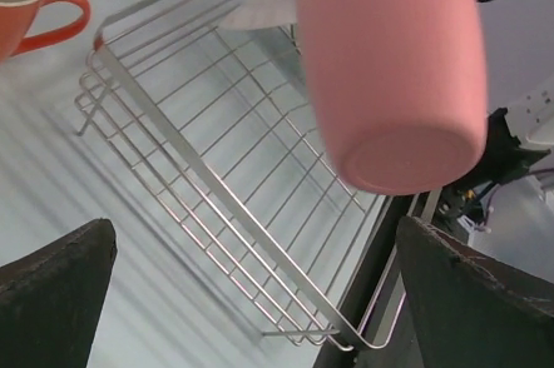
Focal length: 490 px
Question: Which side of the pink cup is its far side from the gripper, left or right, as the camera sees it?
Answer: Right.

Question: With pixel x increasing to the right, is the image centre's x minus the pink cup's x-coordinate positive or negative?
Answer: Negative.

